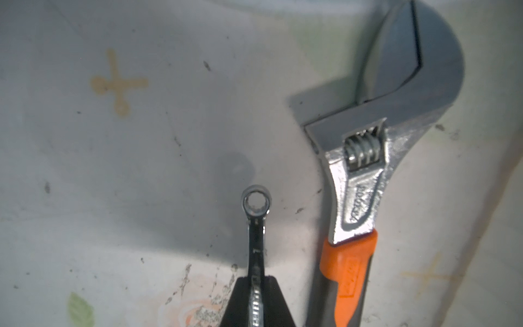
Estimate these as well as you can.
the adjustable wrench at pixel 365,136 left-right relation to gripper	Right.
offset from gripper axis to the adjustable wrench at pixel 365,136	0.044 m to the right; 0.067 m up.
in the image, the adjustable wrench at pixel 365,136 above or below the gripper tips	Above.
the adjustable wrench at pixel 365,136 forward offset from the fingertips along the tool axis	0.009 m.
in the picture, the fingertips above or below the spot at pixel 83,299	Above.
